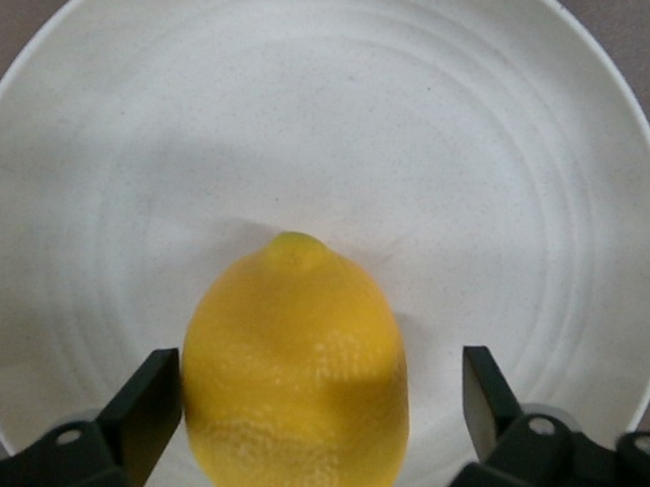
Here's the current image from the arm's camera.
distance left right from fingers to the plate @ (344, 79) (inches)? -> For the plate @ (344, 79): 0.3 inches to the right.
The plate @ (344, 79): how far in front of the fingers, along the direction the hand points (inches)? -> Close to 0.8 inches.
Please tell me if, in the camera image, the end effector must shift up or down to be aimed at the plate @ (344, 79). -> Camera frame says up.
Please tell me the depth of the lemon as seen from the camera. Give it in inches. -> Approximately 5.2 inches.
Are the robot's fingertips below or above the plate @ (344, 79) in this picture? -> The robot's fingertips appear below the plate @ (344, 79) in the picture.
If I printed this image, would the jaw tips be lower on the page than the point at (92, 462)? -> No.
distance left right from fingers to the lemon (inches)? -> Estimate: 0.2 inches to the left.
